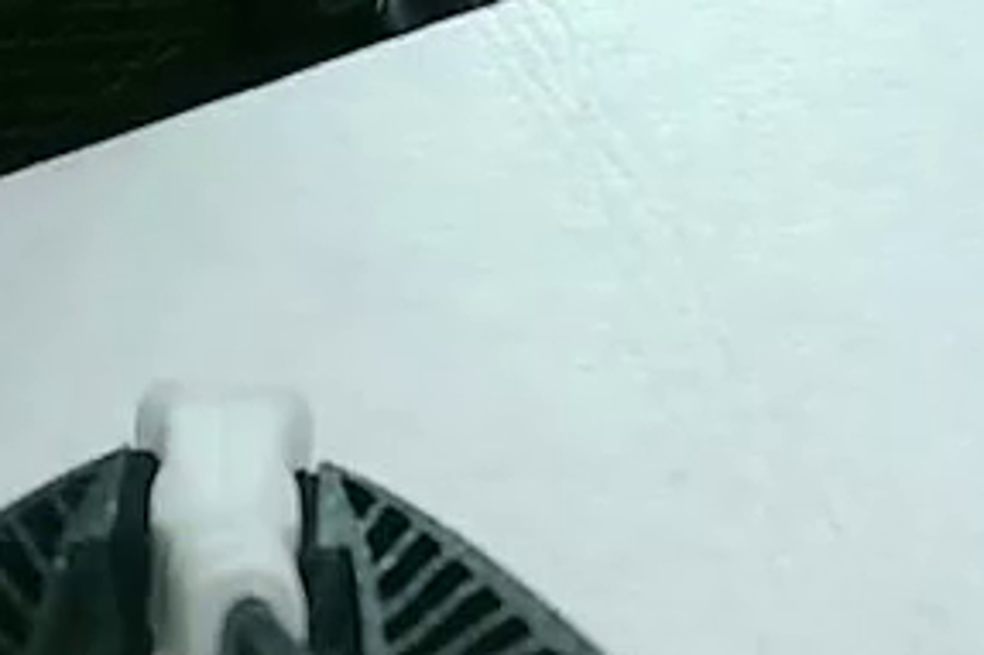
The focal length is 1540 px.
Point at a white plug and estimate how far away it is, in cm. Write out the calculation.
Pixel: (234, 447)
Edge pixels: (156, 545), (296, 545)
Span in the image = 296 - 156 = 140 px
True span ≈ 1.2 cm
Distance from the camera = focal length · true span / span in the image = 1540 · 1.2 / 140 = 13.2 cm
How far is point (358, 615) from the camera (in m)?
0.110
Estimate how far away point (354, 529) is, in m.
0.120
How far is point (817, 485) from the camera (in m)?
0.293
